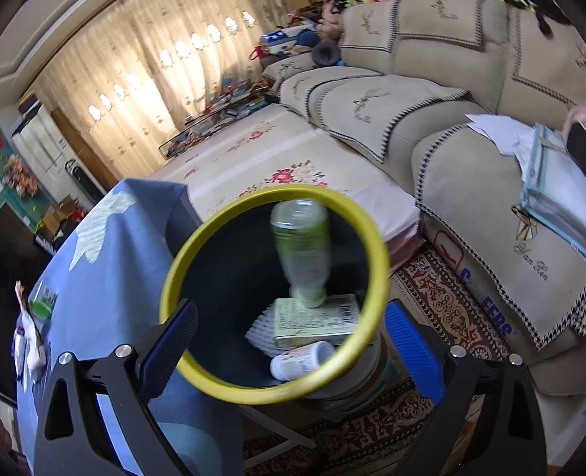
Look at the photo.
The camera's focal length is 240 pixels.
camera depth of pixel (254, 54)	200.7 cm
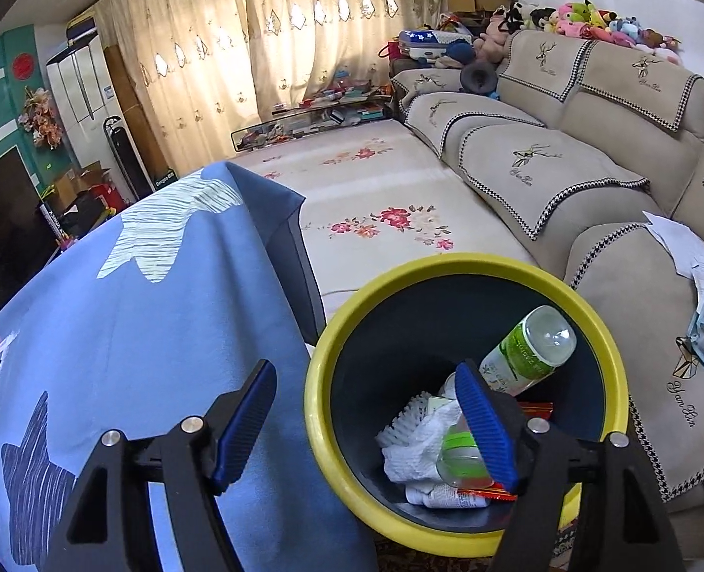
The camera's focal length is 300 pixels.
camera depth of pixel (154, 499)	10.8 cm
